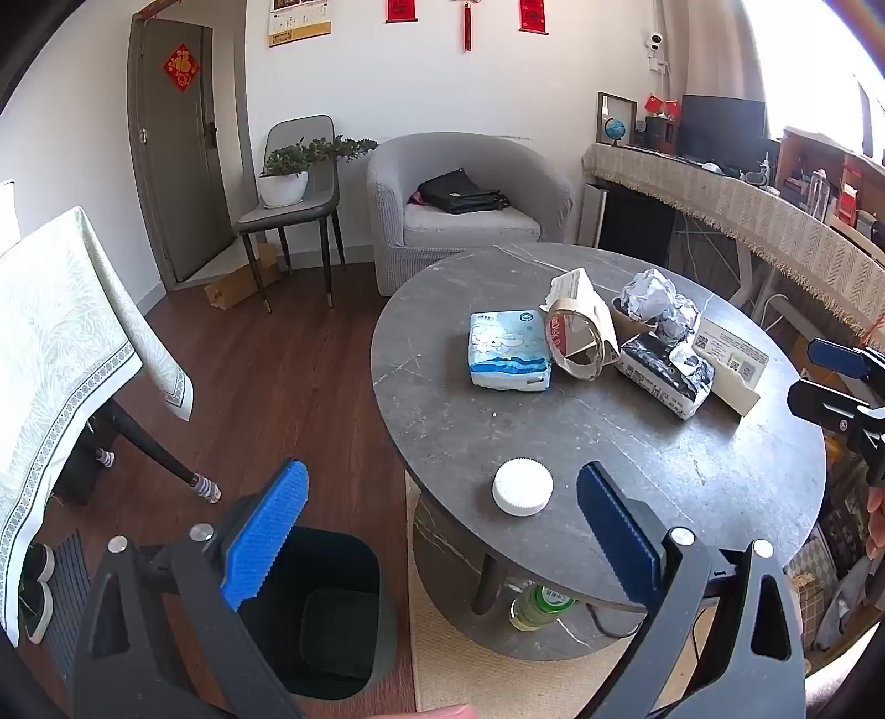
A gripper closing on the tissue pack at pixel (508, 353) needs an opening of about 5.7 cm.
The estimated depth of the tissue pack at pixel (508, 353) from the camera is 23.0 cm.
